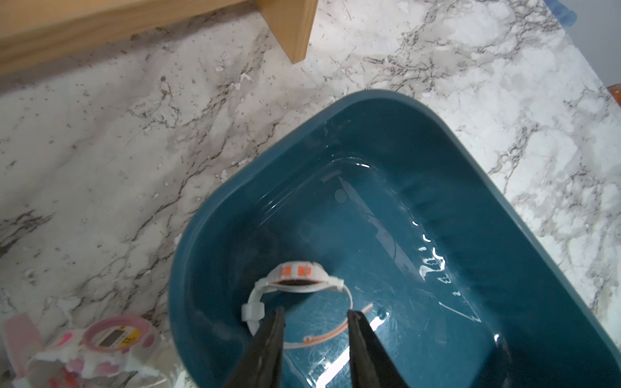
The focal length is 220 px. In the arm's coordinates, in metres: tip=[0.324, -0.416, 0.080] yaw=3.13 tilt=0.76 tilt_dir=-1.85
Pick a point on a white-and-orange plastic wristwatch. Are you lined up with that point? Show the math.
White-and-orange plastic wristwatch: pixel (299, 278)
Where the gripper would land if lowered vertically: (293, 299)
Offset right in the image ≈ 0.000 m
Offset up in the image ≈ 0.014 m
Image right, in the arm's axes = (cos(yaw), sin(yaw)) = (cos(3.13), sin(3.13)) = (-1.000, 0.012)
Image up, in the arm's axes = (-sin(yaw), cos(yaw)) = (-0.012, -1.000)
Move = offset right × image right + offset up × image up = 0.000 × (-1.000, 0.012) + 0.014 × (-0.012, -1.000) = (0.000, -0.014) m
New position = tip + move = (0.324, -0.416) + (0.000, -0.014) = (0.324, -0.430) m
Length of the move = √(0.000² + (-0.014)²) = 0.014 m
Lined up (within 0.02 m)? 0.014 < 0.02, so yes
